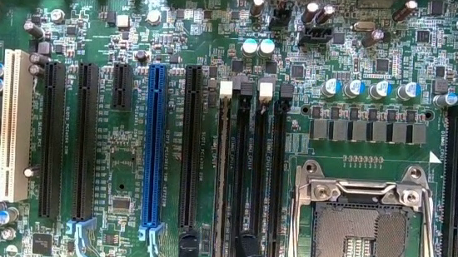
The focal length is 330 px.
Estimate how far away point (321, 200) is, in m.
0.18
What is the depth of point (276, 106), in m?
0.18
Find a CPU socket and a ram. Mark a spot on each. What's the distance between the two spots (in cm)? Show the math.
CPU socket: at (358, 239), depth ~ 17.9 cm
Ram: at (222, 199), depth ~ 18.4 cm
Gap across the image ~ 7.8 cm
Depth gap = 18.4 - 17.9 = 0.5 cm
Distance = sqrt(gap across the image**2 + depth gap**2) = sqrt(7.8**2 + 0.5**2) = 7.8 cm
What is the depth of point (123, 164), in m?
0.19
